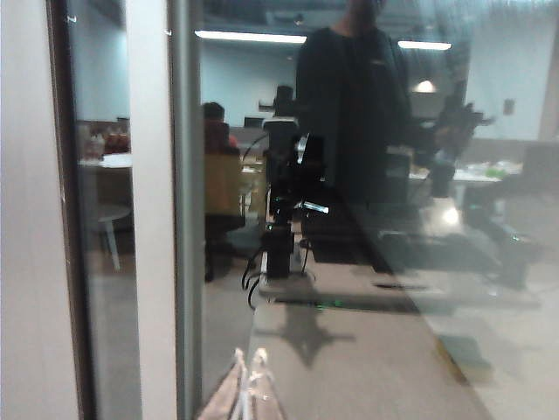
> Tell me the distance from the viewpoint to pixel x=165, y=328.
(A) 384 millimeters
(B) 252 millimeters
(A) 384 millimeters
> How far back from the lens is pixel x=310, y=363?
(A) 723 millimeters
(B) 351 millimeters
(A) 723 millimeters
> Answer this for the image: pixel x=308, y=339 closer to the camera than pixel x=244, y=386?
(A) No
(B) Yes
(A) No
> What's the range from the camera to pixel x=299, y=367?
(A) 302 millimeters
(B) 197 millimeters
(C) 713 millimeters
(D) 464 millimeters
(C) 713 millimeters
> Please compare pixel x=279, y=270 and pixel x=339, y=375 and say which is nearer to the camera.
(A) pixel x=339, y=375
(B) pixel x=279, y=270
(A) pixel x=339, y=375
